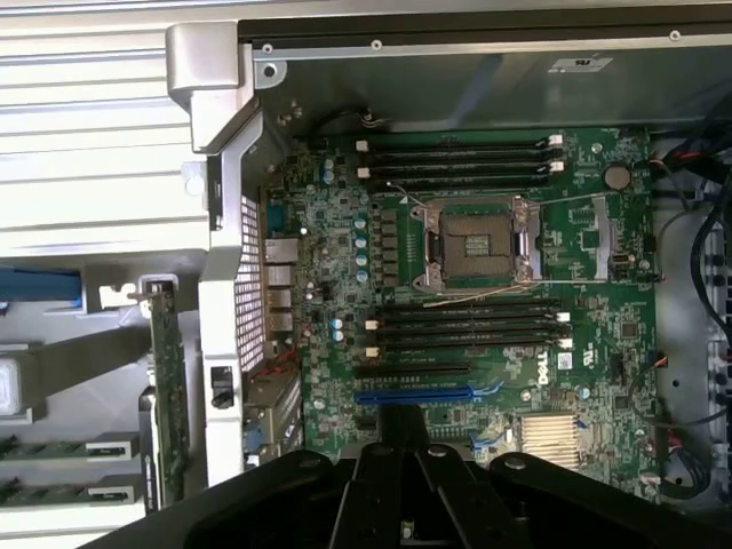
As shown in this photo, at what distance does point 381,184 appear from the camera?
35.4 cm

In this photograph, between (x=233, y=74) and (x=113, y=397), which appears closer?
(x=233, y=74)

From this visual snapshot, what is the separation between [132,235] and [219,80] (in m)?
0.226

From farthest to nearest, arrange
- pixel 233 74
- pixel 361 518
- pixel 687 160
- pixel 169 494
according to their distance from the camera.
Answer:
pixel 687 160, pixel 169 494, pixel 233 74, pixel 361 518

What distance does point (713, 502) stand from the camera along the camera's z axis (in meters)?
0.358

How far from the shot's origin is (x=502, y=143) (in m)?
0.350

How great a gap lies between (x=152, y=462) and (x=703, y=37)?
15.69 inches

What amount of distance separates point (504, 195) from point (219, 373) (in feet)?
0.842

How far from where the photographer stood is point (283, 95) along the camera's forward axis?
0.836 feet

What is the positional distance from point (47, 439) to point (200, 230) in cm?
21.7

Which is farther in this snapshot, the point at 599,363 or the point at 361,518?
the point at 599,363

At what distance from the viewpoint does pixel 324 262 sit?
357mm

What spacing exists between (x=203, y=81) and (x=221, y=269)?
3.42 inches

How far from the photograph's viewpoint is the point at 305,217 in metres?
0.357

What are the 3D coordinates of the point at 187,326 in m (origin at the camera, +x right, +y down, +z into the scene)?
(-0.146, 0.038, 0.368)

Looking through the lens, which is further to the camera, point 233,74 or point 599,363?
point 599,363

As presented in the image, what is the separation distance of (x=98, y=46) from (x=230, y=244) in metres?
0.291

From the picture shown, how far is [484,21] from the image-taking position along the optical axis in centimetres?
21.1

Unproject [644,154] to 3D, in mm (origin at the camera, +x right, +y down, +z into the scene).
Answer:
(222, -99, 354)

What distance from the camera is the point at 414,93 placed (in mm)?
280

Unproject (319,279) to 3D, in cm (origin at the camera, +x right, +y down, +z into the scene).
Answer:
(-3.6, 0.0, 35.8)

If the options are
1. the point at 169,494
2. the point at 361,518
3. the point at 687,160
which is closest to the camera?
the point at 361,518

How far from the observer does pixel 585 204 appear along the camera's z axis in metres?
0.354
